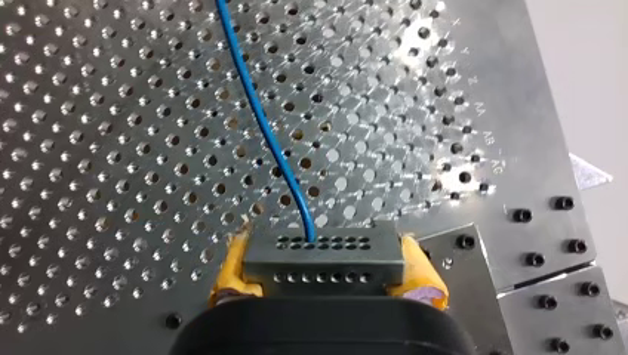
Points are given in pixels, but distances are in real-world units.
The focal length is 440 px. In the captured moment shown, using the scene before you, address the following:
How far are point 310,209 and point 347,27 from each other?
0.124m

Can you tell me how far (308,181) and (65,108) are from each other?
16.9 cm

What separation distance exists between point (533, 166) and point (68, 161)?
310mm

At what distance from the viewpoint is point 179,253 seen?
0.979 ft

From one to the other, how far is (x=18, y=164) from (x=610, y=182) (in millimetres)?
424

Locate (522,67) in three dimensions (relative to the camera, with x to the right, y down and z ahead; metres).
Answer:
(0.138, -0.082, 0.300)

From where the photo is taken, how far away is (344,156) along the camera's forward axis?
299 mm

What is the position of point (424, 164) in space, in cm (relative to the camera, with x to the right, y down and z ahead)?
(7.3, -1.7, 30.0)

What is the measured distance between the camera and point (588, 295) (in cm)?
29.9

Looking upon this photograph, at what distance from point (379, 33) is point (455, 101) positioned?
6.8 cm

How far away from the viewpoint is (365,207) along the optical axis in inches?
11.79

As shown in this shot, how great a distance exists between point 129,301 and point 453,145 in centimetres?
24.1

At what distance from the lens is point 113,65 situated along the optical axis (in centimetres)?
29.7

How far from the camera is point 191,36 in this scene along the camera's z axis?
0.297m

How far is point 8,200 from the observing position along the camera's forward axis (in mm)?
297

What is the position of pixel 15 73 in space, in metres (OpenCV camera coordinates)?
(-0.199, -0.077, 0.296)

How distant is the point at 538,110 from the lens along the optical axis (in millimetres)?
300

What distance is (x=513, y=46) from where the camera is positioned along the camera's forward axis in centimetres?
30.0
